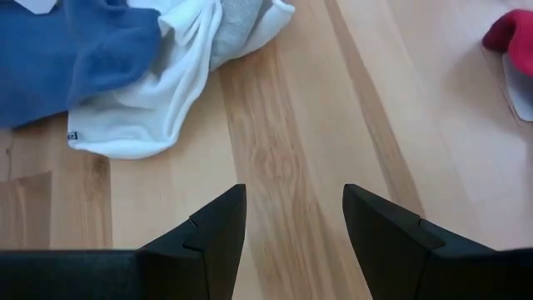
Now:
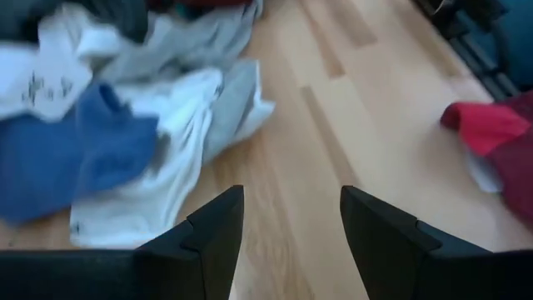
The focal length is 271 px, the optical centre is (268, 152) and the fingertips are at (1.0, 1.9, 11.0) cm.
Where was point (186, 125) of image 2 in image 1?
[194, 20]
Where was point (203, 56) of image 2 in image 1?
out of view
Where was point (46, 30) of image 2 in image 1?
out of view
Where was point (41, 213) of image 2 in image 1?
[36, 118]
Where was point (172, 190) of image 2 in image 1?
[176, 97]
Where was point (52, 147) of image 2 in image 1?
[41, 42]
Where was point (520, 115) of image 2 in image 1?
out of view
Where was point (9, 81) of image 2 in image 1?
out of view
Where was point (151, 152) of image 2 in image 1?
[152, 52]
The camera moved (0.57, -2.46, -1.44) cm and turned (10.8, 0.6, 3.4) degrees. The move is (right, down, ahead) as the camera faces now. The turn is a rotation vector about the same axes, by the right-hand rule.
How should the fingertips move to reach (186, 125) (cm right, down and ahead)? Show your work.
Match in image 1: (194, 20)
Lens distortion: small
Corrected for the turn = (194, 20) rotated by (-10.8, -0.6, -3.4) degrees = (190, 82)
Parallax in y = 82 - 125 = -43 px
Pixels from centre = 82 - 152 = -70 px
Depth = (focal length · move down - pixels from centre · move ahead) / parallax = (271 · (-2.46) - (-70) · (-1.44)) / (-43) = (-666.66 - 100.8) / (-43) = -767.46 / (-43) = 17.8 cm
Right of the camera = (x - centre x) · depth / focal length = (186 - 268) · 17.8 / 271 = -5.4 cm
Down from the camera = (y - centre y) · depth / focal length = (125 - 152) · 17.8 / 271 = -1.8 cm
Offset = (right, down, depth) - fingertips = (-5.4, -1.8, 17.8) - (1.0, 1.9, 11.0) = (-6.4, -3.7, 6.8) cm
Is that point where the fingertips would close? no
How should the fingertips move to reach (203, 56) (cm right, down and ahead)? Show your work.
Match in image 1: out of view, so can't triangulate
Depth by eye ≈ 23.1 cm
Right of the camera = (x - centre x) · depth / focal length = (203 - 268) · 23.1 / 271 = -5.5 cm
Down from the camera = (y - centre y) · depth / focal length = (56 - 152) · 23.1 / 271 = -8.2 cm
Offset = (right, down, depth) - fingertips = (-5.5, -8.2, 23.1) - (1.0, 1.9, 11.0) = (-6.5, -10.1, 12.1) cm
Is that point where the fingertips would close? no
